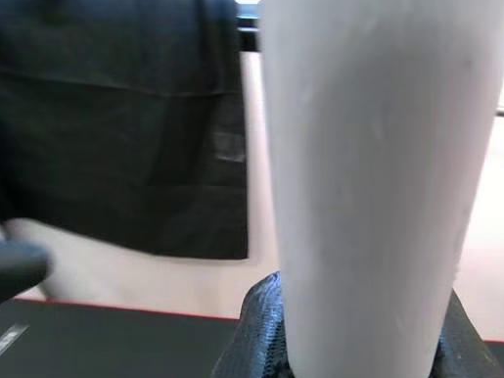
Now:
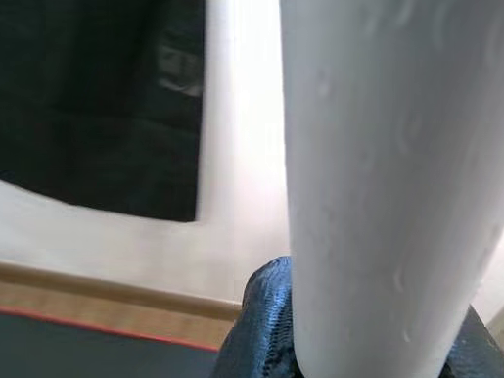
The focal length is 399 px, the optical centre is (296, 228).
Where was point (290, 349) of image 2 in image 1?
on the gripper
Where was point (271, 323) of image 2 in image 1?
on the gripper
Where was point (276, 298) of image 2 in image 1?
on the gripper
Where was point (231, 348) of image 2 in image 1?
on the gripper
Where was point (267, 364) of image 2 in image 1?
on the gripper
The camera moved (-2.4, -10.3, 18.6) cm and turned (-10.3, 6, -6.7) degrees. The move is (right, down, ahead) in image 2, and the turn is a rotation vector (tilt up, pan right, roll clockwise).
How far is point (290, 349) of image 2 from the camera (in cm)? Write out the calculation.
In image 1: it moves with the camera, so can't triangulate
Estimated depth ≈ 6.3 cm
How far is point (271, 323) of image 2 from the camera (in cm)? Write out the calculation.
In image 1: it moves with the camera, so can't triangulate
Estimated depth ≈ 6.6 cm
